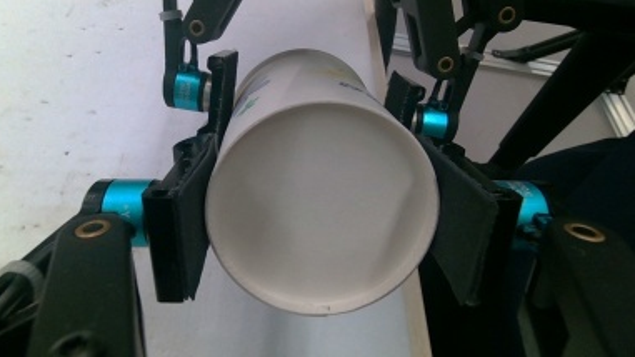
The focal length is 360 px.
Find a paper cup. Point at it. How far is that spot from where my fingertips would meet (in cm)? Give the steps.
Where the fingertips would meet: pixel (315, 176), depth ≈ 11.2 cm
Paper cup: pixel (322, 202), depth ≈ 8.2 cm
Ahead = object depth - fingertip depth = 8.2 - 11.2 = -3.0 cm
Right of the fingertips ≈ -0.1 cm
Down from the fingertips ≈ 0.4 cm
Total distance = sqrt(ahead^2 + right^2 + down^2) = sqrt((-3.0)^2 + (-0.1)^2 + 0.4^2) = 3.0 cm
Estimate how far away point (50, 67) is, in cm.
25.0
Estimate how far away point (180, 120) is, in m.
0.24
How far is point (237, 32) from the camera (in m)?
0.29
